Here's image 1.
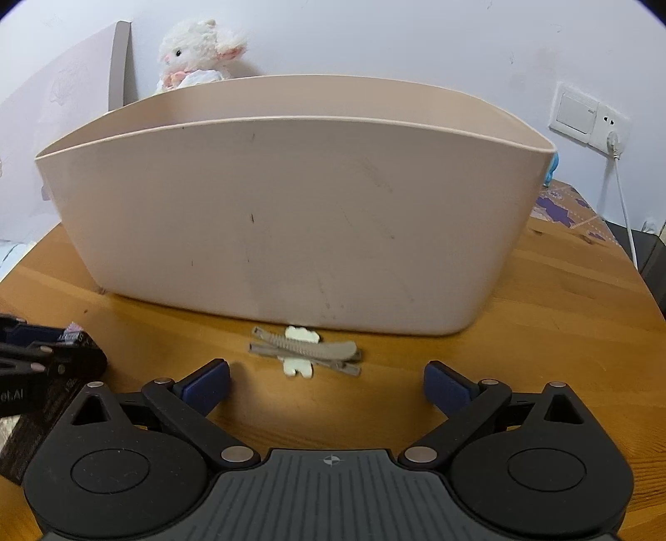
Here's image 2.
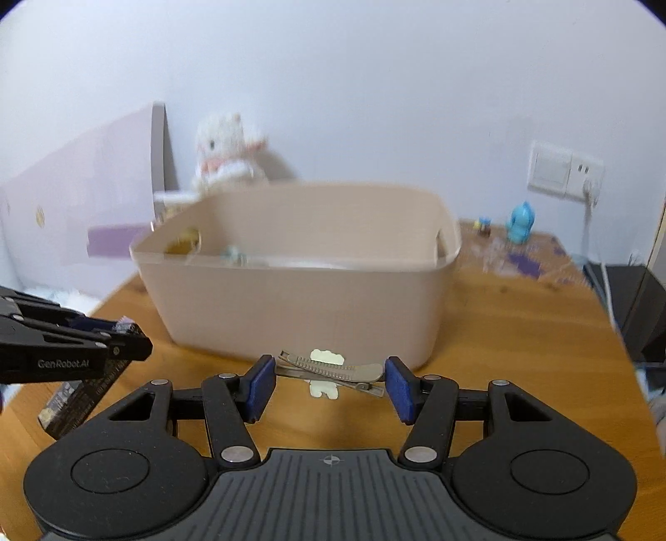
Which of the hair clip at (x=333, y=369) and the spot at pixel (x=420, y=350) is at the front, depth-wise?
hair clip at (x=333, y=369)

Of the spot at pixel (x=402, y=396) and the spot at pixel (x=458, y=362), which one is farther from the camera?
spot at pixel (x=458, y=362)

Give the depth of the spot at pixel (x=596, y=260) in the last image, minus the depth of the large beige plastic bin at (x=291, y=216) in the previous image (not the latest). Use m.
0.398

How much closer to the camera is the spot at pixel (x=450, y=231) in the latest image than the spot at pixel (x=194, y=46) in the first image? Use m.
0.064

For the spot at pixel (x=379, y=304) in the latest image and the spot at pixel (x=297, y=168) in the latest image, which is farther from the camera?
spot at pixel (x=297, y=168) in the latest image

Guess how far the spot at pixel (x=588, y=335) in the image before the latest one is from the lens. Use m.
0.176

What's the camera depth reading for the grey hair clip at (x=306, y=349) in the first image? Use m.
0.160

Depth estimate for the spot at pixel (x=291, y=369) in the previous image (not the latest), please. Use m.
0.157

